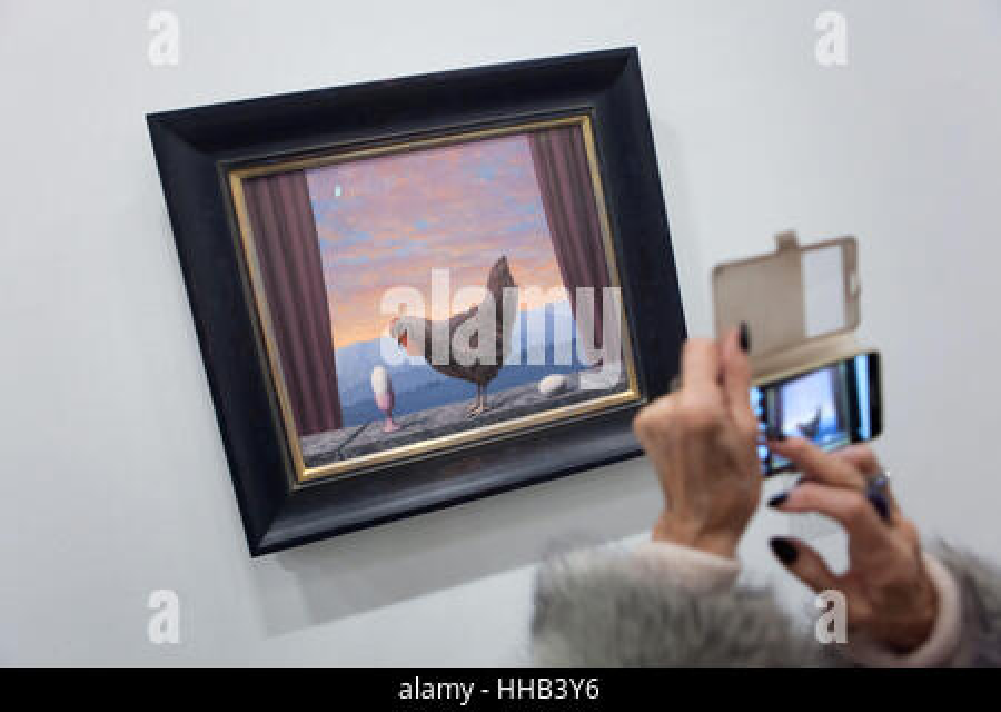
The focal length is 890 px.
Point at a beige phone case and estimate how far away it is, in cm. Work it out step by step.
Location: (793, 305)
Edge pixels: (717, 325), (859, 285)
Size in pixels = sqrt((859 - 717)^2 + (325 - 285)^2) = 148 px
Physical size ≈ 13.6 cm
Distance from the camera = focal length * physical size / size in pixels = 890 * 13.6 / 148 = 81.8 cm
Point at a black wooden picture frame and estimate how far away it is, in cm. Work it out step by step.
Location: (383, 121)
Edge pixels: (210, 383), (650, 147)
Size in pixels = sqrt((650 - 210)^2 + (383 - 147)^2) = 499 px
Physical size ≈ 68.1 cm
Distance from the camera = focal length * physical size / size in pixels = 890 * 68.1 / 499 = 121.5 cm
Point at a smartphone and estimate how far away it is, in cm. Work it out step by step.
Location: (821, 408)
Edge pixels: (761, 430), (877, 386)
Size in pixels = sqrt((877 - 761)^2 + (430 - 386)^2) = 124 px
Physical size ≈ 11.7 cm
Distance from the camera = focal length * physical size / size in pixels = 890 * 11.7 / 124 = 84.0 cm
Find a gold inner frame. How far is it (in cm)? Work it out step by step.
Location: (443, 439)
Edge pixels: (261, 323), (617, 279)
Size in pixels = sqrt((617 - 261)^2 + (323 - 279)^2) = 359 px
Physical size ≈ 48.9 cm
Distance from the camera = focal length * physical size / size in pixels = 890 * 48.9 / 359 = 121.2 cm
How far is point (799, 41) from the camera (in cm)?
135.7
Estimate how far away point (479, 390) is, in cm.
126.0
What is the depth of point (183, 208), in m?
1.131
